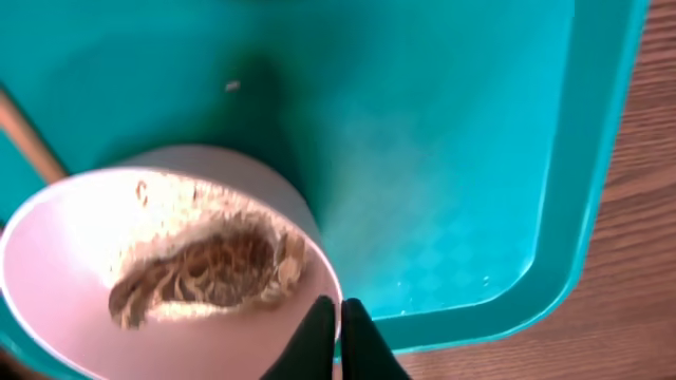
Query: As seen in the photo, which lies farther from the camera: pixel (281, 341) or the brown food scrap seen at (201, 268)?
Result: Pixel (281, 341) is deeper.
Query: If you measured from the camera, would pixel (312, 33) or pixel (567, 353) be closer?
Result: Looks like pixel (312, 33).
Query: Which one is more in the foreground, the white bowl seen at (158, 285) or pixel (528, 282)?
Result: Closer: the white bowl seen at (158, 285)
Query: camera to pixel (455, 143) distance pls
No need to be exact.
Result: Approximately 15 cm.
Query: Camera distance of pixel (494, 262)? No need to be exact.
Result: 18 cm or so.
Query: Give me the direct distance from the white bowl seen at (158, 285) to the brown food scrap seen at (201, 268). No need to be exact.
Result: 2 cm or so.
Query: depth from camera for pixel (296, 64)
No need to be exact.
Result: Somewhere near 13 cm.
